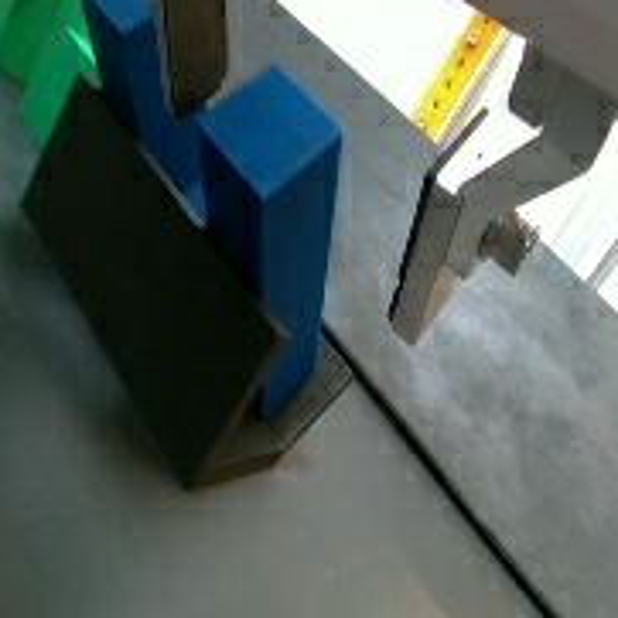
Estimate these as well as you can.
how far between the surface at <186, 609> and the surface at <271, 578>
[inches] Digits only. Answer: 1.5
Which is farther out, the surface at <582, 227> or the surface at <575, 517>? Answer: surface at <582, 227>
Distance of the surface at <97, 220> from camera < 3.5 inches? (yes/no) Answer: no
